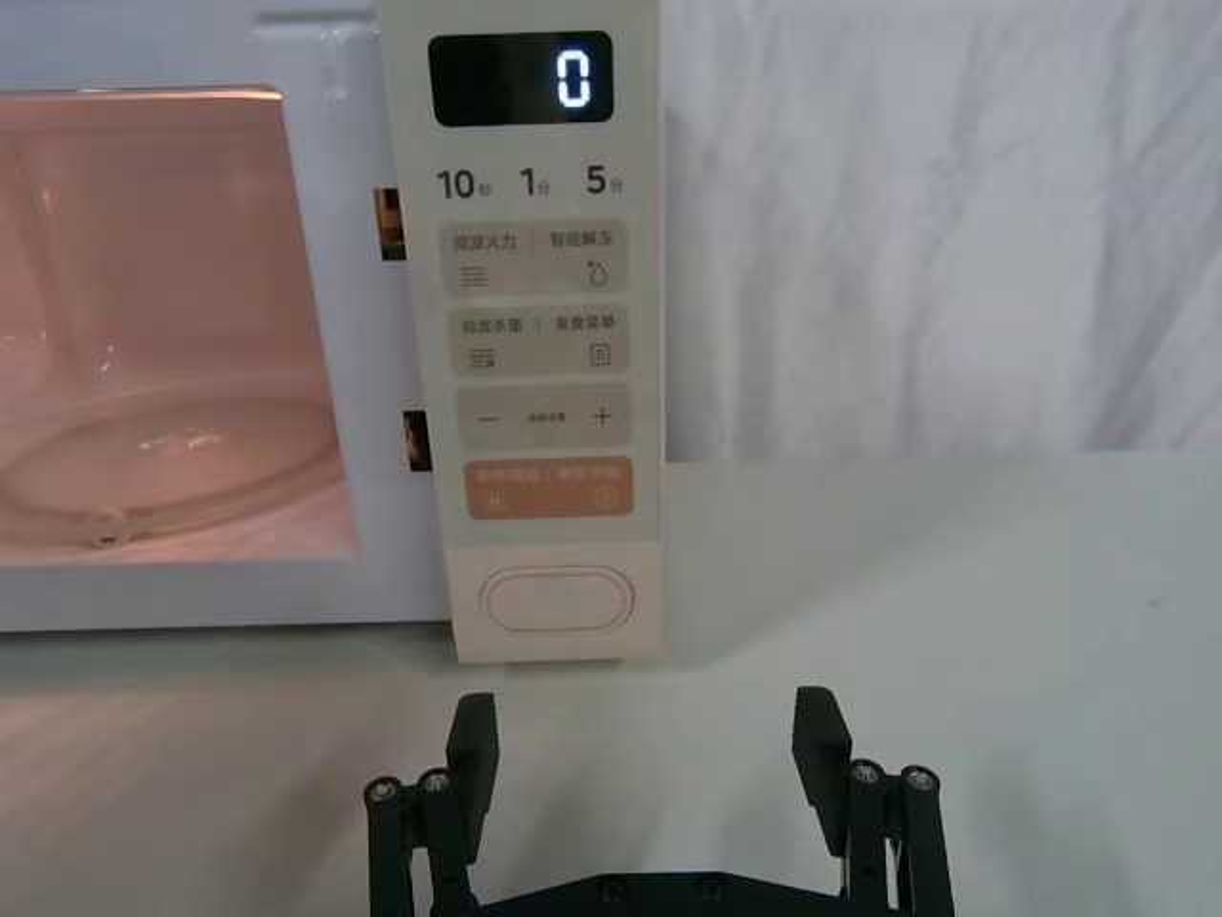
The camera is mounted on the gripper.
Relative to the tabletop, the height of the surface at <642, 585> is 4.8 cm.
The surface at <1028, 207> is 15.3 cm above the tabletop.
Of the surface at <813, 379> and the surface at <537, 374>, the surface at <813, 379> is lower.
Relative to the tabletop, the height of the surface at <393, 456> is 9.9 cm.
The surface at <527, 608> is 4.0 cm above the tabletop.
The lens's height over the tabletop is 20.1 cm.
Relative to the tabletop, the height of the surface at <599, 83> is 21.5 cm.
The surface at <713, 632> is 0.0 cm above the tabletop.
